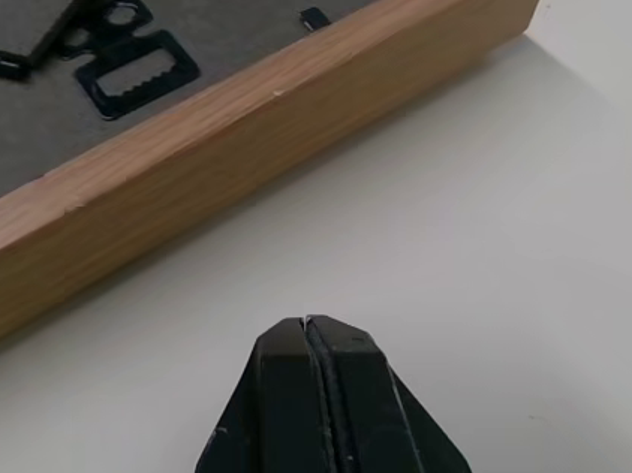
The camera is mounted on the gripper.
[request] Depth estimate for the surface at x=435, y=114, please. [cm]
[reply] 14.3
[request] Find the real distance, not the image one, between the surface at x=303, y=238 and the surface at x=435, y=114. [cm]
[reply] 4.5
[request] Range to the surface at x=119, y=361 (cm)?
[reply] 11.0
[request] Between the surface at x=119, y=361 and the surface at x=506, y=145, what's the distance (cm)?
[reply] 9.6
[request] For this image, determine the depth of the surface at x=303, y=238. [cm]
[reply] 12.5
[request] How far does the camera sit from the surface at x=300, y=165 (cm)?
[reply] 13.5
